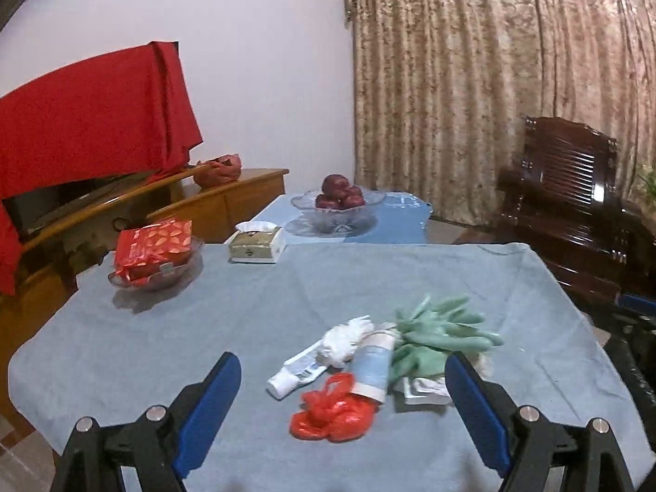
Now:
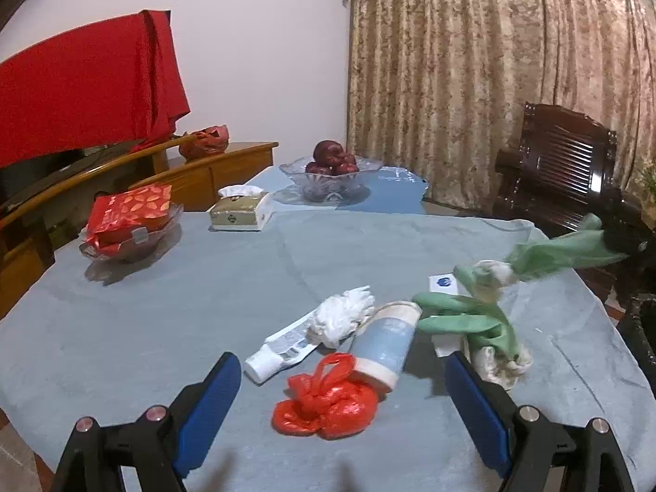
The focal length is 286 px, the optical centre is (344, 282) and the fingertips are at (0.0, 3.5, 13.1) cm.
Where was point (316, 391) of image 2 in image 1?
[324, 404]
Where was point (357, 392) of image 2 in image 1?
[356, 405]
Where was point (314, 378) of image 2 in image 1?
[322, 393]
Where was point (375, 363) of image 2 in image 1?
[369, 380]
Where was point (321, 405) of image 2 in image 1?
[328, 415]
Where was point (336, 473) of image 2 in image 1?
[340, 470]
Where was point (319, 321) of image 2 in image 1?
[324, 346]
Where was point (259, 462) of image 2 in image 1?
[278, 461]
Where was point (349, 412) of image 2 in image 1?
[351, 420]
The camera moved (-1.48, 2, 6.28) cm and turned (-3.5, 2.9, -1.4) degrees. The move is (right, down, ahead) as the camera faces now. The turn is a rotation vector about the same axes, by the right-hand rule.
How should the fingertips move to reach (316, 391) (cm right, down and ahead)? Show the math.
Match in image 1: (324, 404)
Lens distortion: small
Corrected for the turn = (324, 404) rotated by (3.5, -2.9, 1.4) degrees = (307, 384)
Disparity in x = 307 - 316 = -9 px, too small to triangulate
Estimated depth ≈ 22.1 cm
Right of the camera ≈ -2.3 cm
Down from the camera ≈ 8.9 cm
Offset = (right, down, depth) - fingertips = (-2.3, 8.9, 22.1) - (0.0, 3.5, 13.1) = (-2.3, 5.4, 9.0) cm
Would the fingertips close on that exact spot? no
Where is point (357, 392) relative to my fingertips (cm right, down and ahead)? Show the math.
Match in image 1: (356, 405)
Lens distortion: small
Corrected for the turn = (356, 405) rotated by (3.5, -2.9, 1.4) degrees = (339, 385)
Disparity in x = 339 - 357 = -18 px
Pixels from centre = 339 - 344 = -5 px
Depth = (focal length · move right - pixels from centre · move ahead) / disparity = (286 · (-1.48) - (-5) · 6.28) / (-18) = (-423.28 - (-31.4)) / (-18) = -391.88 / (-18) = 21.8 cm
Right of the camera ≈ 1.0 cm
Down from the camera ≈ 8.9 cm
Offset = (right, down, depth) - fingertips = (1.0, 8.9, 21.8) - (0.0, 3.5, 13.1) = (1.0, 5.4, 8.7) cm
Would the fingertips close on that exact spot? no
